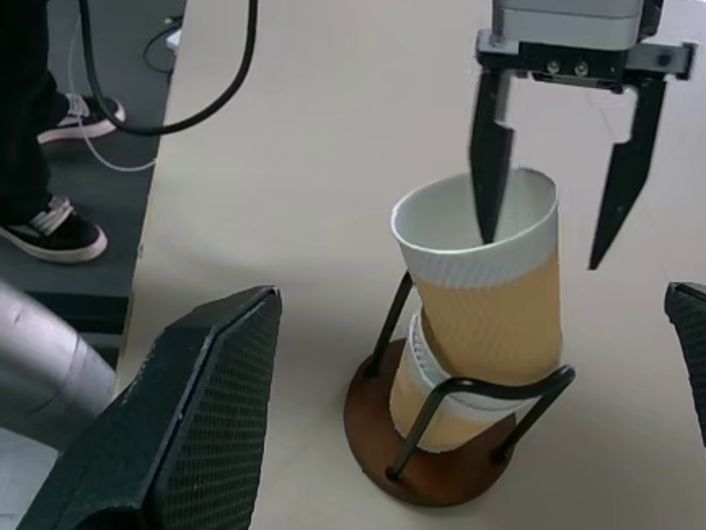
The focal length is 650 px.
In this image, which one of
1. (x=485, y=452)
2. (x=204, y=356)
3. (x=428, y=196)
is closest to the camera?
(x=204, y=356)

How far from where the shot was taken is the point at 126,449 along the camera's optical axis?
0.065 metres

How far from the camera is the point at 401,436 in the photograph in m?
0.362

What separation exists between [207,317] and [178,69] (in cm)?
48.6

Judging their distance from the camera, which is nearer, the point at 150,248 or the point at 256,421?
the point at 256,421

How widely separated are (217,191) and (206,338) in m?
0.393

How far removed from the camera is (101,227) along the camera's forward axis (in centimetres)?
131.6

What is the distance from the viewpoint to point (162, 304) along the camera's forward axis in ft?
1.310

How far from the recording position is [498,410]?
292mm

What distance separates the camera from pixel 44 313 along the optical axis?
0.520 m

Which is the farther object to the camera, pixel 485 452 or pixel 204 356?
pixel 485 452

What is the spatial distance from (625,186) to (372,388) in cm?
19.2

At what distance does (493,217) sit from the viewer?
0.870ft

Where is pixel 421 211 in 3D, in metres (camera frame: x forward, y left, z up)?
(0.272, -0.030, 0.023)

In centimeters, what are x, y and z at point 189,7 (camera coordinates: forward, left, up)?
(58.2, 14.7, 23.4)

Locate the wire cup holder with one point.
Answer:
(437, 477)

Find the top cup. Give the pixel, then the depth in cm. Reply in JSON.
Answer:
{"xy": [489, 287], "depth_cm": 24.8}

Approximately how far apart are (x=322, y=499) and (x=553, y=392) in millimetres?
135

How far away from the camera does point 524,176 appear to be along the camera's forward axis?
0.263 m
